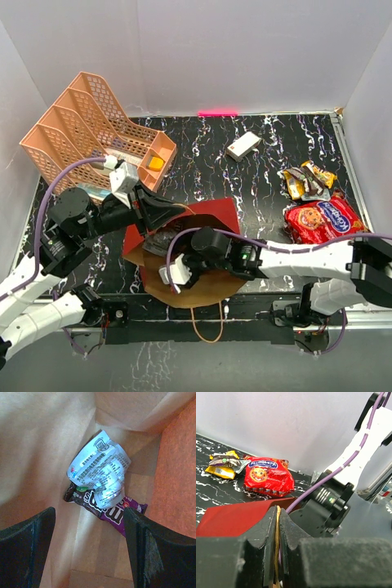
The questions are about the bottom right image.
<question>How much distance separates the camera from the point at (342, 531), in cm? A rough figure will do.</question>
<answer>64</answer>
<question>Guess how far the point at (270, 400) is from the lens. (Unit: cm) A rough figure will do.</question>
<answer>65</answer>
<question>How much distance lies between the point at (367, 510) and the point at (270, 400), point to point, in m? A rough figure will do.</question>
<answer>0.65</answer>
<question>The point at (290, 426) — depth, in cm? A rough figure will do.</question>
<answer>70</answer>
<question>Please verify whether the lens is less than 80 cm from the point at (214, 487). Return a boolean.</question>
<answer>true</answer>
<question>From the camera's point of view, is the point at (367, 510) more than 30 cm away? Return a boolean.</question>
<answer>true</answer>
